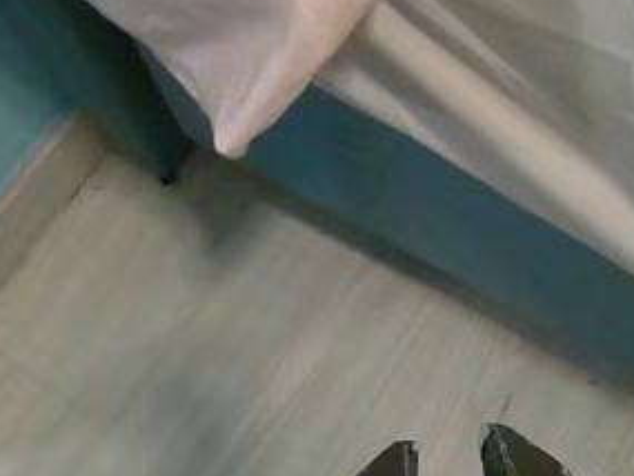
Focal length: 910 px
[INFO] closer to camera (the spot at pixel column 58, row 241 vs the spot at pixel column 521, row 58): The spot at pixel column 521, row 58.
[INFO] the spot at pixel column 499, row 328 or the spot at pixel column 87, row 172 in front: The spot at pixel column 499, row 328.
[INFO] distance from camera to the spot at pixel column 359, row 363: 78.3 cm.
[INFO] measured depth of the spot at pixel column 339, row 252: 84.2 cm.
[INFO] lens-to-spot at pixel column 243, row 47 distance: 34.6 cm.
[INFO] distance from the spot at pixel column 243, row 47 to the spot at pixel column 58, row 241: 60.4 cm.
